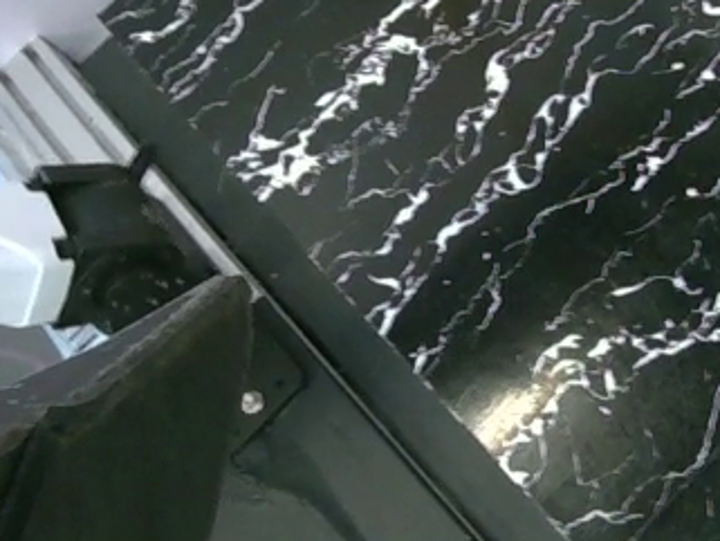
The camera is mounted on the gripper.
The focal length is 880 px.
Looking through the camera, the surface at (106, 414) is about 0.104 m away.
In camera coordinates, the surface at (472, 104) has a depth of 0.591 m.
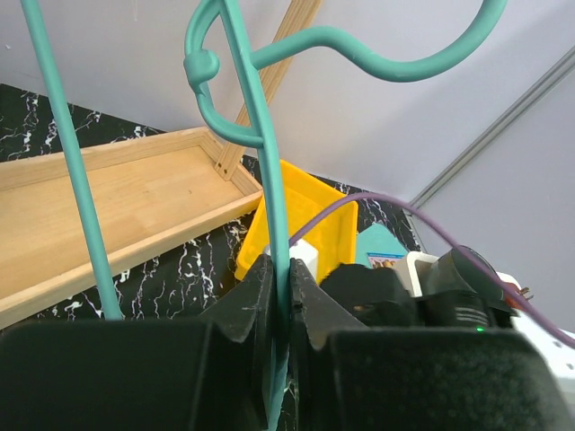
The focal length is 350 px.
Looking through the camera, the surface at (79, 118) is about 0.752 m away.
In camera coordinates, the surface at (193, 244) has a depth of 0.684 m.
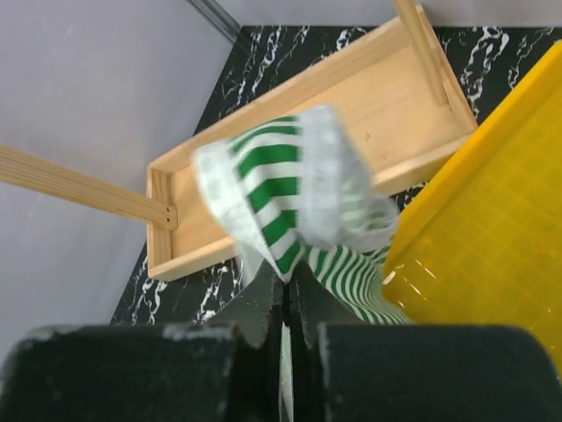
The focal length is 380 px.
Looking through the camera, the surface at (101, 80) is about 0.655 m away.
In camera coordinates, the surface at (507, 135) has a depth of 0.443 m.
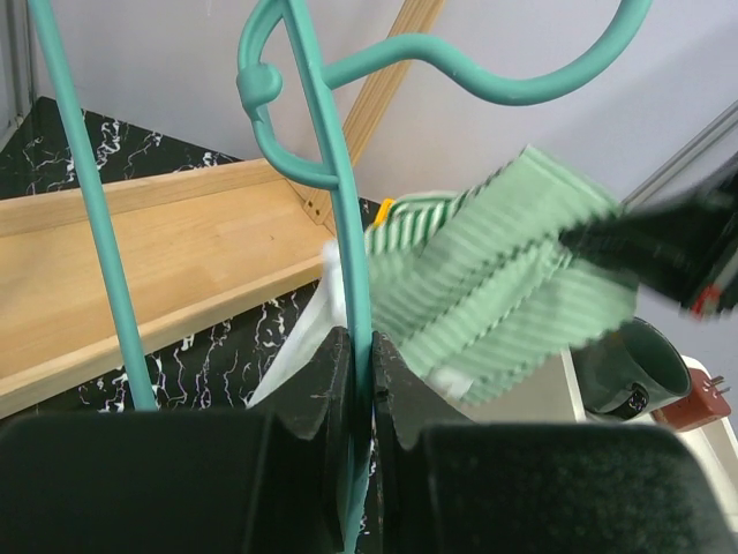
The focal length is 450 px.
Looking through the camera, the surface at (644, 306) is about 0.974 m away.
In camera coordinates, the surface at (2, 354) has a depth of 0.472 m.
